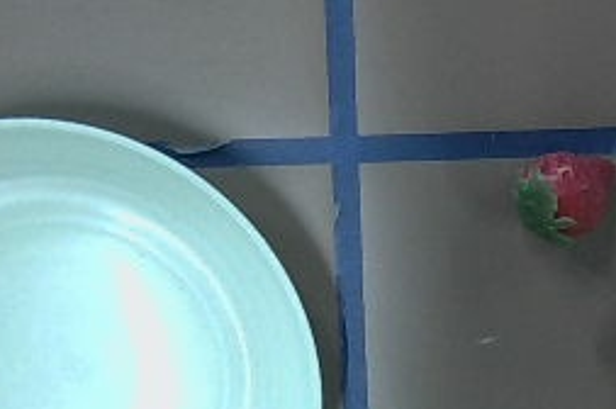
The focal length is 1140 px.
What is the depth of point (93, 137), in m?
0.38
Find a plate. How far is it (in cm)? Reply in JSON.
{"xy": [47, 376], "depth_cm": 42.7}
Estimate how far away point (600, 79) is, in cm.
40.0
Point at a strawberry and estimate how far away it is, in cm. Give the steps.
Pixel: (566, 188)
Endpoints: (516, 191), (610, 204)
Size in the image = sqrt((610 - 516)^2 + (204 - 191)^2) = 95 px
Real size: about 3.2 cm
Depth = focal length * real size / size in the image = 1140 * 3.2 / 95 = 38.4 cm
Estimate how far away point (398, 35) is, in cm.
39.7
